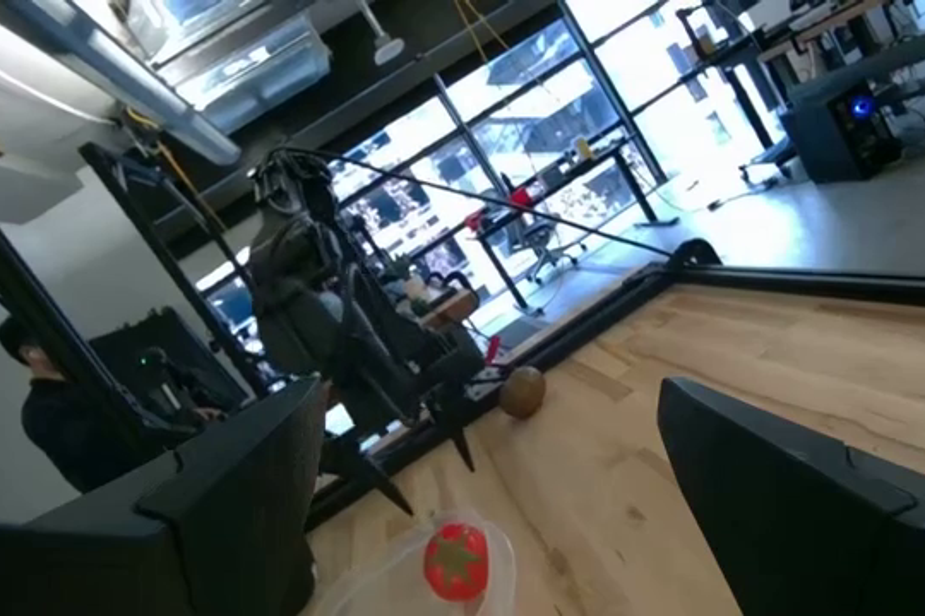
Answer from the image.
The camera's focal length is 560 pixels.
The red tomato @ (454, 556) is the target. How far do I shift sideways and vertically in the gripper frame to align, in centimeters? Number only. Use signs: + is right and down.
-1.1, 26.0
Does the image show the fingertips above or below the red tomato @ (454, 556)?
above
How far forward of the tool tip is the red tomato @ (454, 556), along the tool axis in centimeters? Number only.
22.1
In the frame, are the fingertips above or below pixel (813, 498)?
above
